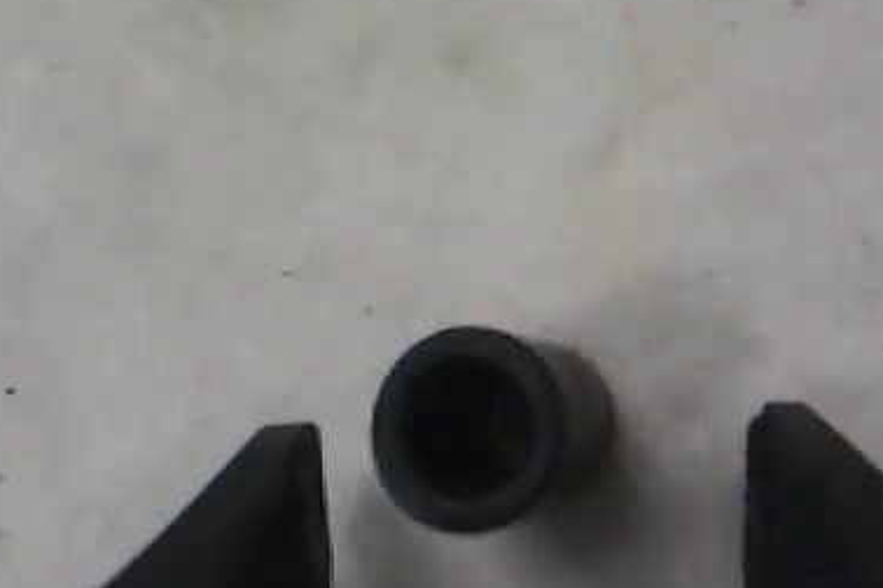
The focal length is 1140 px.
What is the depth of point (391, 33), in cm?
14.6
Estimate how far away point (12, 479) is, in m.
0.14
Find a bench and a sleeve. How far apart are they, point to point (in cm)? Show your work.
Bench: at (129, 38), depth ≈ 15.3 cm
Sleeve: at (475, 428), depth ≈ 12.8 cm
Difference in the image plane ≈ 6.7 cm
Depth difference = 15.3 - 12.8 = 2.5 cm
Total distance = √(difference in the image plane² + depth difference²) = √(6.7² + 2.5²) = 7.2 cm
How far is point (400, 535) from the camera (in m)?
0.13
